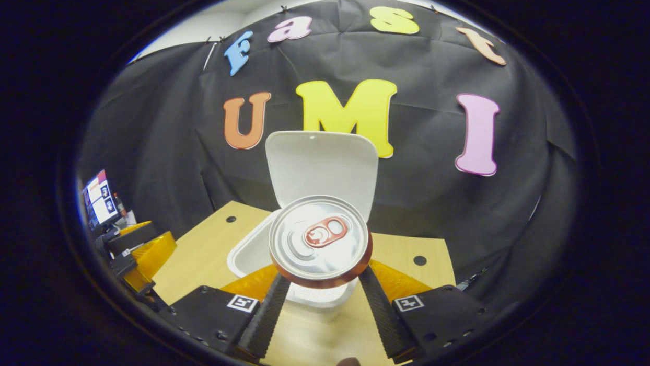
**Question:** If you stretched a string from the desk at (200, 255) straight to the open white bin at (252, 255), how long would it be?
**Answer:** Around 44.3 cm.

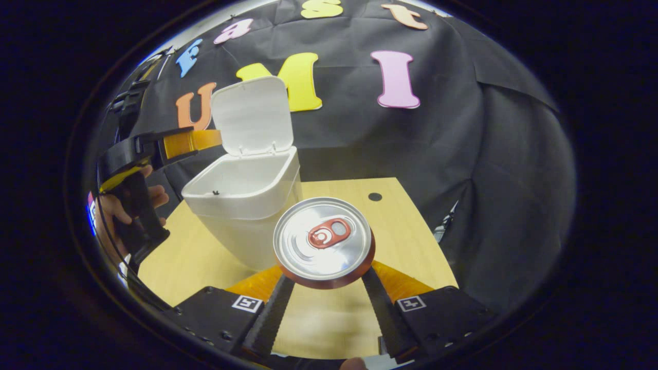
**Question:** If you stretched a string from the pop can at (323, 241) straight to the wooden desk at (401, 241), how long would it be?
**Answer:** Around 41.6 cm.

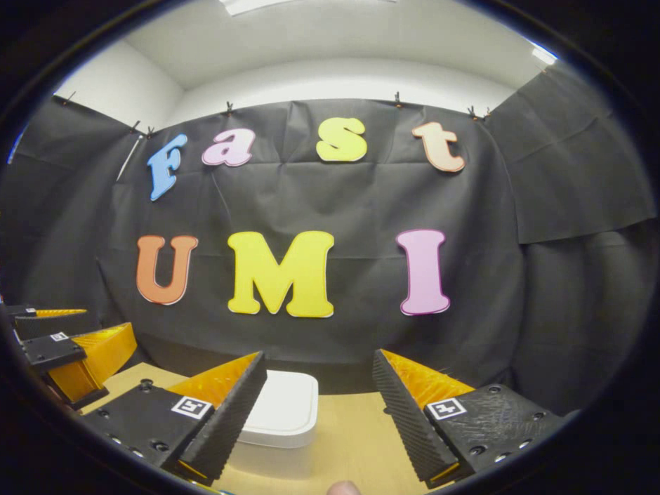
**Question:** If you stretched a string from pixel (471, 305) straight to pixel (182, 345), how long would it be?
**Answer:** Around 102.9 cm.

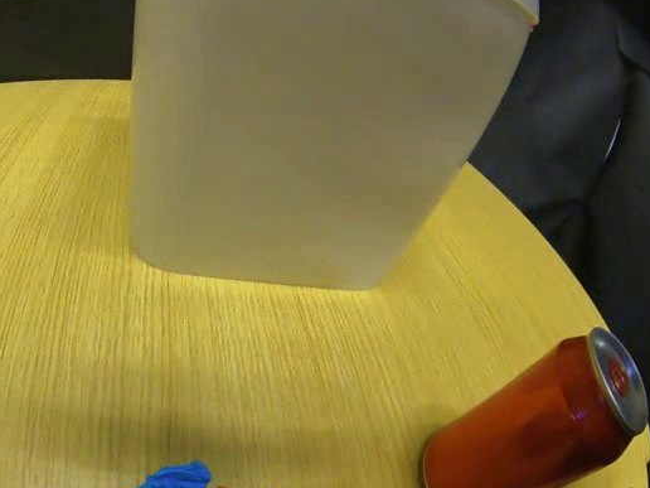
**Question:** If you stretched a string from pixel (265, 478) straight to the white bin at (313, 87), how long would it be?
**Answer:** Around 20.5 cm.

